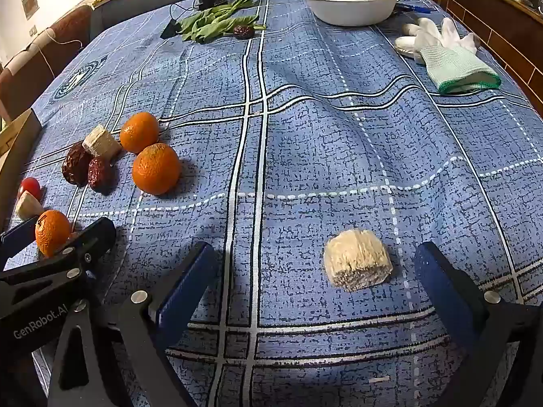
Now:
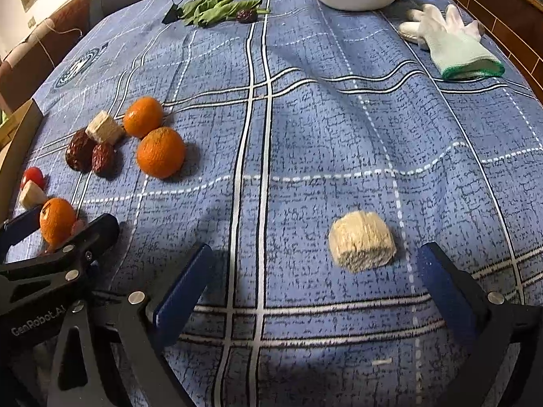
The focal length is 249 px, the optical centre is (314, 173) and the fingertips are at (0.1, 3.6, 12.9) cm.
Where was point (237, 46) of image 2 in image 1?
[233, 62]
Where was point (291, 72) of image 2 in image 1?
[287, 88]
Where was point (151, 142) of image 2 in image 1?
[146, 157]
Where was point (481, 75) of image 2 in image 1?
[478, 88]
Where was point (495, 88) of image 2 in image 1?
[492, 100]
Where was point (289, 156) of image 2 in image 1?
[284, 174]
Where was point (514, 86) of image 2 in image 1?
[511, 98]
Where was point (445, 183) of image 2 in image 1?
[443, 199]
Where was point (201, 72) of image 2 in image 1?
[197, 87]
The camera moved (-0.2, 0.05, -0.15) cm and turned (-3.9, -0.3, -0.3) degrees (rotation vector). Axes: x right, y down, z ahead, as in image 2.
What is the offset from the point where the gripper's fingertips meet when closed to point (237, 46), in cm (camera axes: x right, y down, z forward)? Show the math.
Match in image 1: (233, 62)
Lens distortion: too large to triangulate
Estimated depth ~ 20.0 cm
Right of the camera ~ -7.1 cm
Down from the camera ~ -11.8 cm
Offset = (right, down, depth) - fingertips = (-7.1, -11.8, 20.0) - (0.1, 3.6, 12.9) = (-7.2, -15.4, 7.1) cm
Between the fingers? no
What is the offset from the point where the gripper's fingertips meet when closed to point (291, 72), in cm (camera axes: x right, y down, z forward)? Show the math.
Match in image 1: (287, 88)
Lens distortion: small
Without the rotation = (287, 88) rotated by (3.9, 0.3, 0.3) degrees = (288, 69)
Parallax in x = 288 - 291 = -3 px, too small to triangulate
Estimated depth ~ 17.3 cm
Right of the camera ~ -1.7 cm
Down from the camera ~ -7.5 cm
Offset = (right, down, depth) - fingertips = (-1.7, -7.5, 17.3) - (0.1, 3.6, 12.9) = (-1.8, -11.1, 4.4) cm
Between the fingers? no
